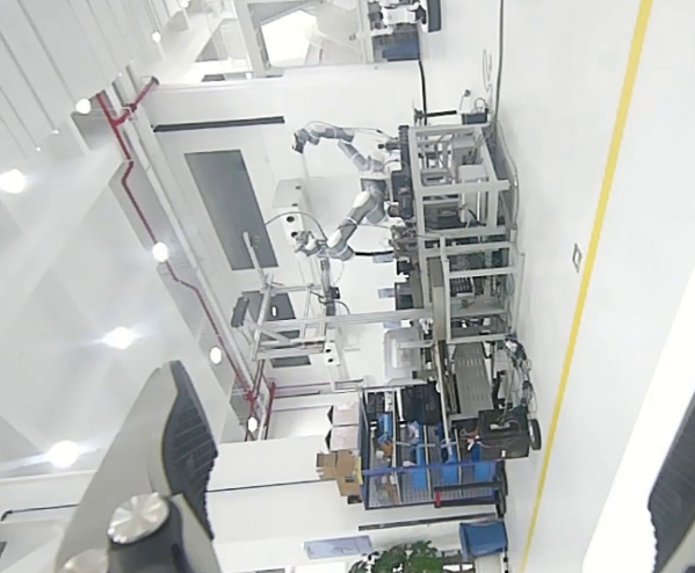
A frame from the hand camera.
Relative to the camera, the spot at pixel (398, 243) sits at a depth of 13.8 feet.
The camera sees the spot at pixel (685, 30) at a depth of 5.1 feet.
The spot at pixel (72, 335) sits 20.7 feet from the camera.
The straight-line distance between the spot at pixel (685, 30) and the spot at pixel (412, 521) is 17.7 feet.
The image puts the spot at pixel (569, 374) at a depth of 9.7 feet.
